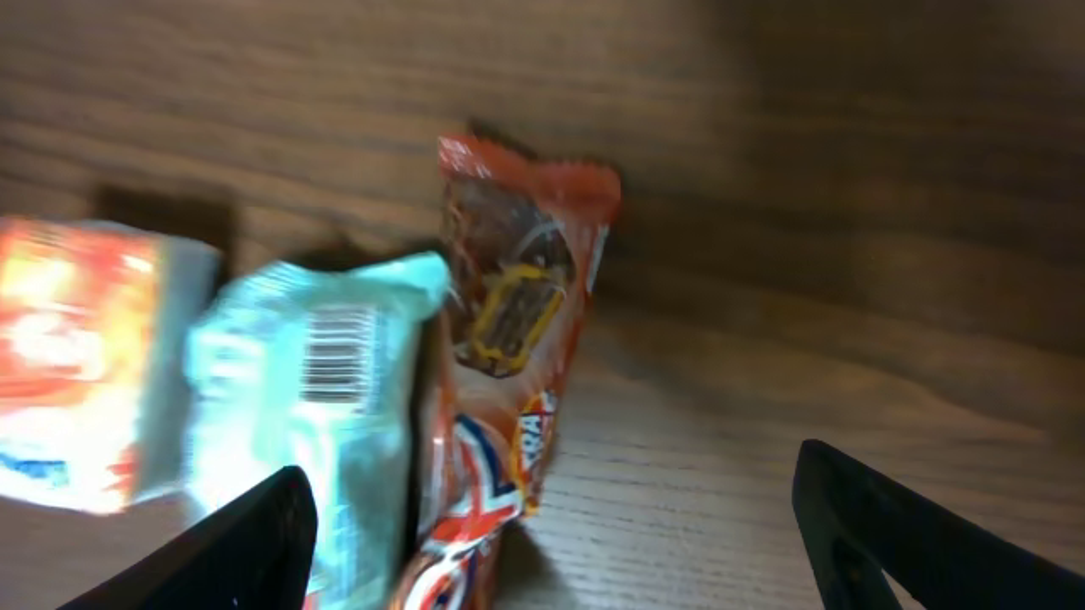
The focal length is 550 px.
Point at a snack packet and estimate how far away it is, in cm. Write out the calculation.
Position in the image: (104, 282)
Edge pixels: (96, 512), (109, 225)
Span in pixels = √((109 - 96)² + (512 - 225)²) = 287 px
Real span ≈ 7.5 cm
Distance = focal length · real span / span in pixels = 550 · 7.5 / 287 = 14.4 cm
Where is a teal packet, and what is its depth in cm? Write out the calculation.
Position in the image: (302, 339)
Edge pixels: (195, 399), (411, 437)
Span in pixels = √((411 - 195)² + (437 - 399)²) = 219 px
Real span ≈ 5.1 cm
Distance = focal length · real span / span in pixels = 550 · 5.1 / 219 = 12.8 cm
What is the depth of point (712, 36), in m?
0.159
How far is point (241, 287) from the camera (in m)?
0.140
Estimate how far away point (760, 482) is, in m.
0.152
